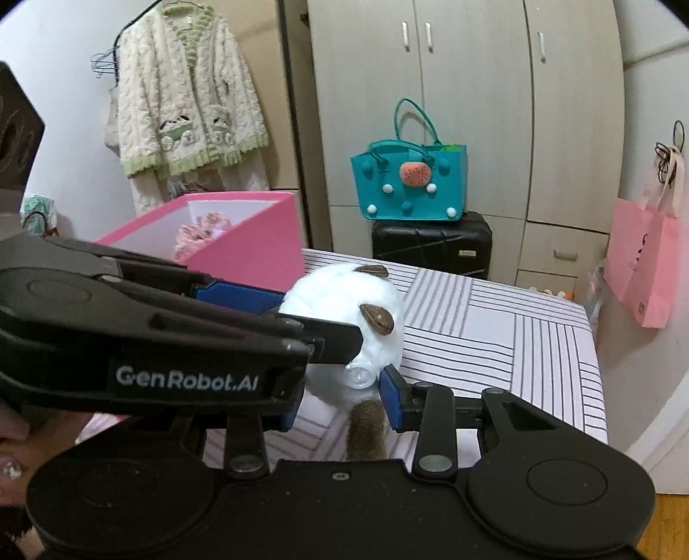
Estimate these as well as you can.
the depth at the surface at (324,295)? Roughly 149 mm from the viewpoint.
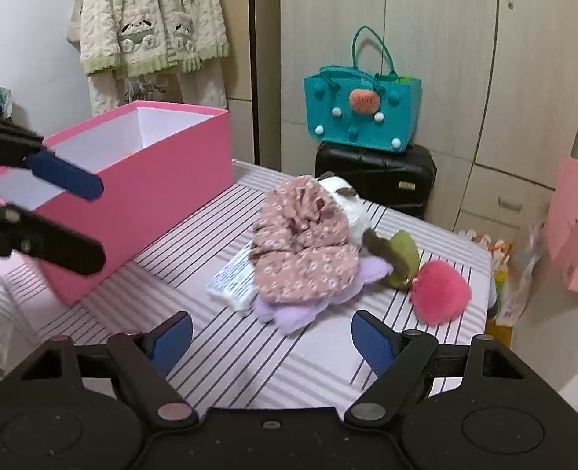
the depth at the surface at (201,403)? Roughly 202 mm from the viewpoint.
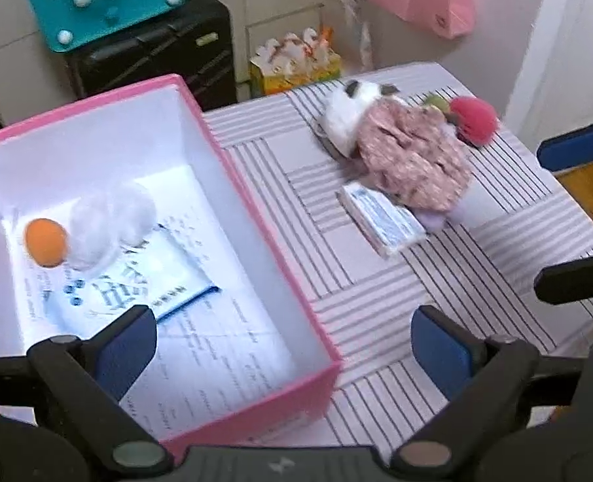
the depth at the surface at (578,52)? Roughly 908 mm from the viewpoint.
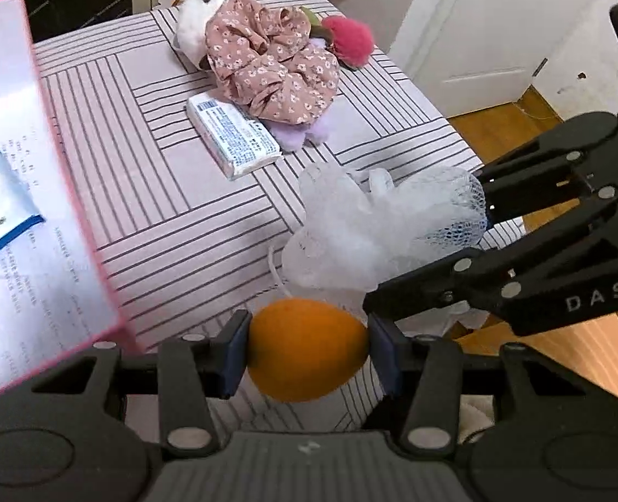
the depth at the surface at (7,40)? Roughly 223 mm from the viewpoint.
